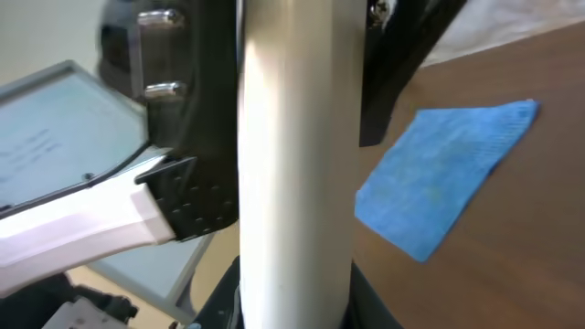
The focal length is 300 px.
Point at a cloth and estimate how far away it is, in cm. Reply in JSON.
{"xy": [425, 179], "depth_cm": 55.5}
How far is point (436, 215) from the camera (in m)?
0.478
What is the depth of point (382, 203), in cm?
61.6
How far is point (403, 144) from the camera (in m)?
0.696
